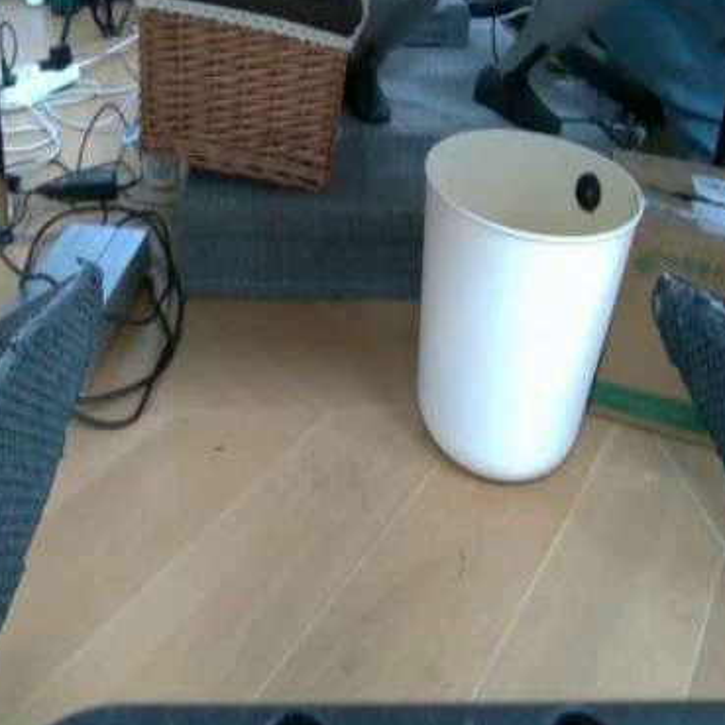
To fit around the plain cream bin seen at [521, 264], the fingers should spread 7.6 inches.
At its longest, the wicker basket seen at [242, 87] measures roughly 11.4 inches.
Between the plain cream bin seen at [521, 264] and the wicker basket seen at [242, 87], the more distant from the lens is the wicker basket.
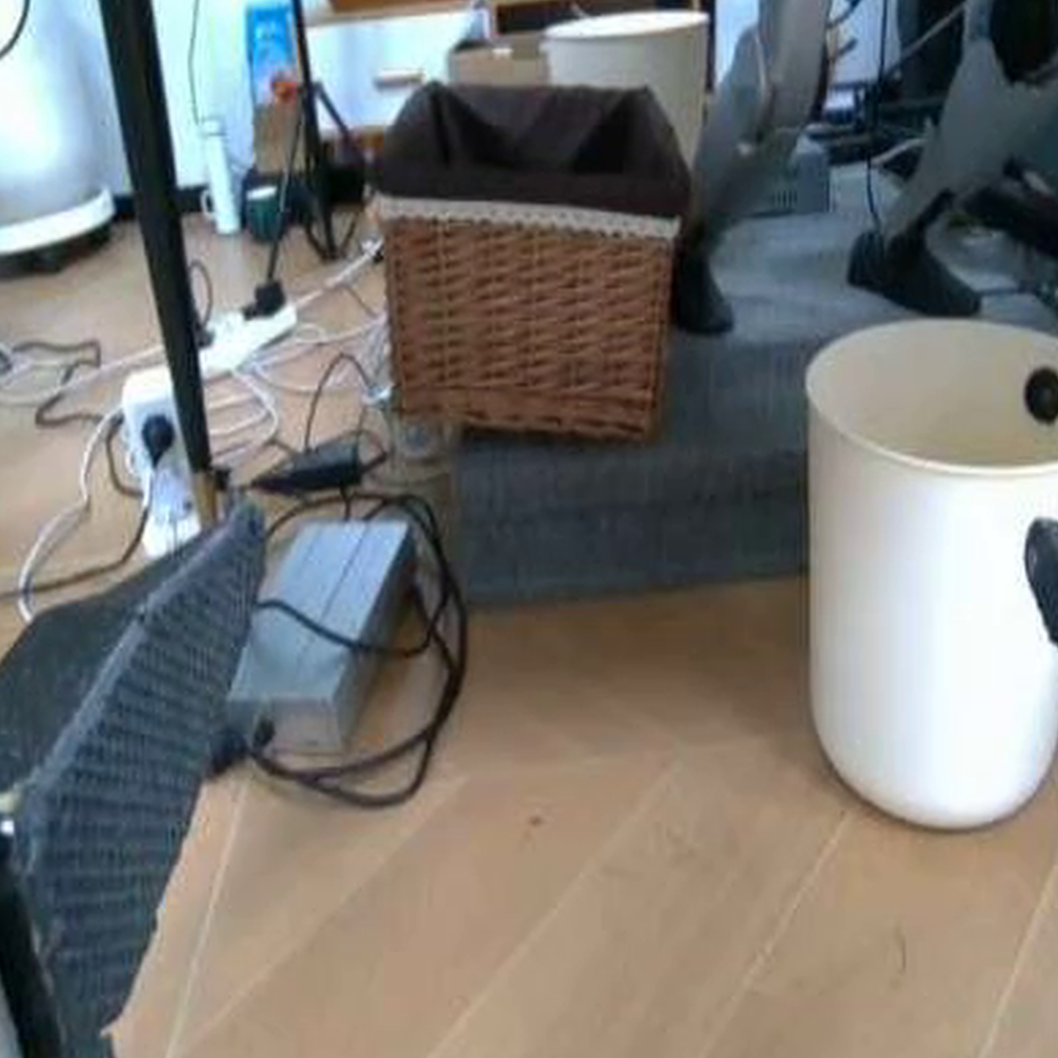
Between the wicker basket seen at [523, 305] and the plain cream bin seen at [942, 681], the more distant from the lens is the wicker basket.
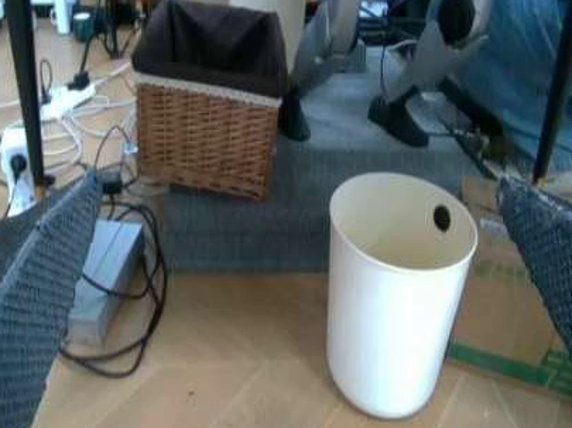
Between the plain cream bin seen at [403, 238] and the wicker basket seen at [205, 136], the more distant from the lens is the wicker basket.
